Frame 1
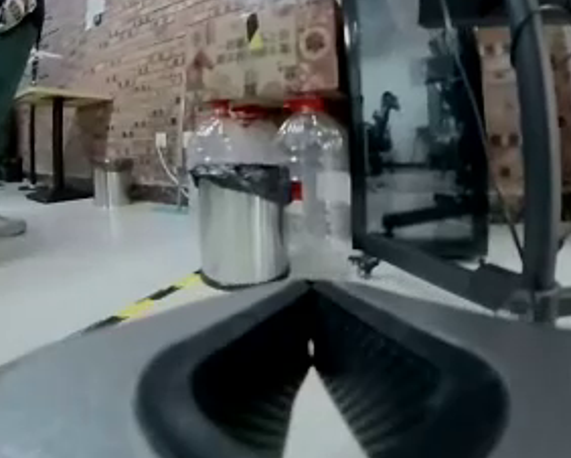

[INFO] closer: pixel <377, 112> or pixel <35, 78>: Pixel <377, 112>.
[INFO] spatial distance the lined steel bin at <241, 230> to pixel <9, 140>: 382.0 cm.
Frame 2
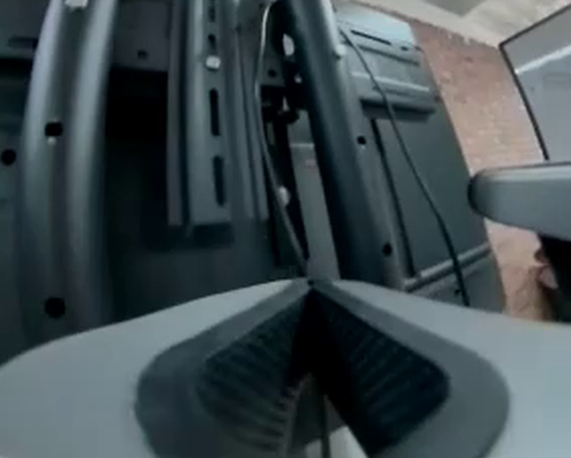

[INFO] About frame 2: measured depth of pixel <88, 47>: 14.4 cm.
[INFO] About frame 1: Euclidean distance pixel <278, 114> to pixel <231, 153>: 21.6 cm.
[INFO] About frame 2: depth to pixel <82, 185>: 14.3 cm.
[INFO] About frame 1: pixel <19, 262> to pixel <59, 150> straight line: 140.0 cm.
